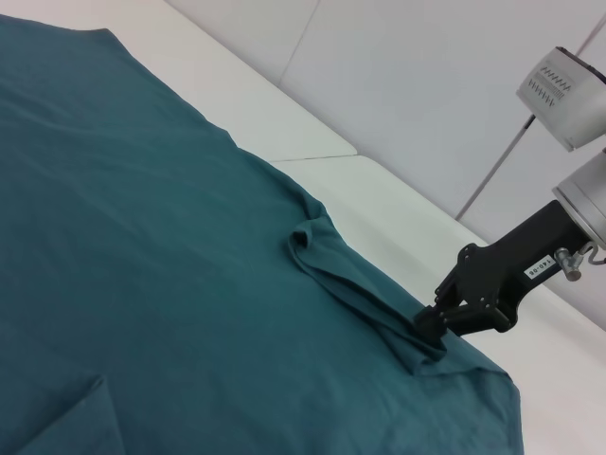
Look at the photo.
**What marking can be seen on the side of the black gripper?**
It has a small white label with dark printed characters on it.

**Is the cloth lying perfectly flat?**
No, it is spread out but has a raised fold along its edge and some wrinkles.

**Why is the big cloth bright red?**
It isn't red; it's dark teal.

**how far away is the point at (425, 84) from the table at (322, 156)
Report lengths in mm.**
200 mm.

